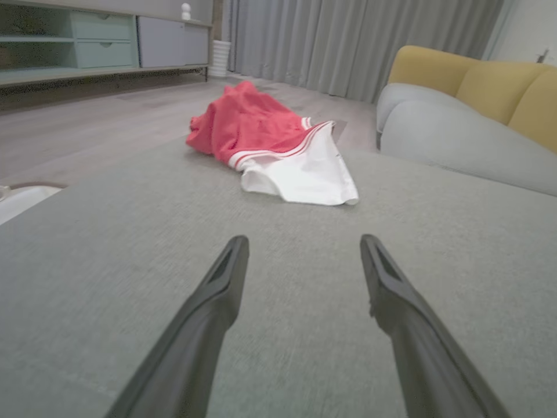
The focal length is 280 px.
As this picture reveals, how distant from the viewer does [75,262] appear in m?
0.20

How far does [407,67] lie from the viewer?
8.470ft

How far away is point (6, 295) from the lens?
7.21 inches

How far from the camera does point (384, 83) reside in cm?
349.1

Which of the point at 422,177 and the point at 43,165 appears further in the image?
the point at 43,165

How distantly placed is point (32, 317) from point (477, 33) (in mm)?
4219

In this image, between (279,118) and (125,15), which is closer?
(279,118)

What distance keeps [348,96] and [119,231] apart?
390.0 cm

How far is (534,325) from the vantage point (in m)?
0.18

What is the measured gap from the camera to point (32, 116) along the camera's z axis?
58.22 inches

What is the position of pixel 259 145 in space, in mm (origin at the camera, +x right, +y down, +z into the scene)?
(-25, -86, 389)

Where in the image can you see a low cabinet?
[47, 46]

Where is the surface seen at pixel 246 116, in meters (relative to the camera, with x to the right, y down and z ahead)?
(-0.044, -0.127, 0.400)

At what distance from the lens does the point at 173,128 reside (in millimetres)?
1609

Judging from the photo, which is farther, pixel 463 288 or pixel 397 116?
pixel 397 116

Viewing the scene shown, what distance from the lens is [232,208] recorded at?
26.6 cm

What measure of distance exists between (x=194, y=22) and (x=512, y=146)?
2.69 metres

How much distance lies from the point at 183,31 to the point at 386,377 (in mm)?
2911
